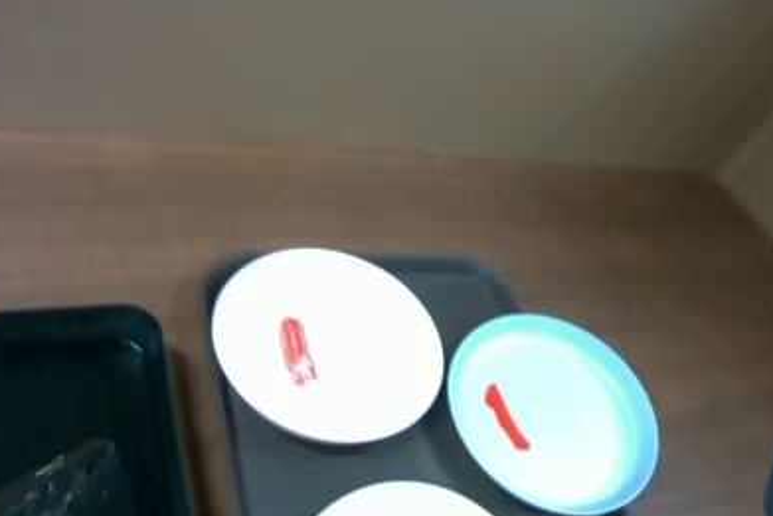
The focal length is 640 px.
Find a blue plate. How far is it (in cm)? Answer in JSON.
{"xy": [554, 416], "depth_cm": 55.5}
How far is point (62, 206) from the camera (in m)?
0.509
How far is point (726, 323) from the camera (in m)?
0.778
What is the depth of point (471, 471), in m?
0.490
